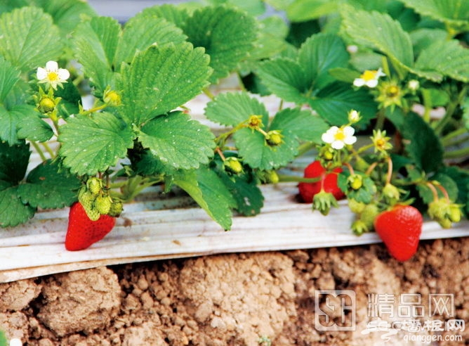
- What is the length of the green strawberry leaf at pixel (162, 81) at its widest or tallest, whichever is longer in meters? Answer in a sentence.
- The maximum extent of the green strawberry leaf at pixel (162, 81) is roughly 0.069m.
- What is the length of the white strawberry flower at pixel (339, 136) at its widest or tallest, whichever is longer in meters? Answer in a sentence.
- The maximum extent of the white strawberry flower at pixel (339, 136) is roughly 0.026m.
- Verify: width of the red ripe strawberry at pixel (400, 231) > 0.07m?
- No.
- Work out how far the green stalk at pixel (450, 111) is from the white strawberry flower at pixel (339, 136). In meters, please. Answer in a sentence.
- The white strawberry flower at pixel (339, 136) lies at a distance from the green stalk at pixel (450, 111) of about 0.141m.
- How far does the camera sit from the strawberry stem at pixel (389, 170) in meters? Answer in a sentence.
- The range from the camera to the strawberry stem at pixel (389, 170) is 0.739m.
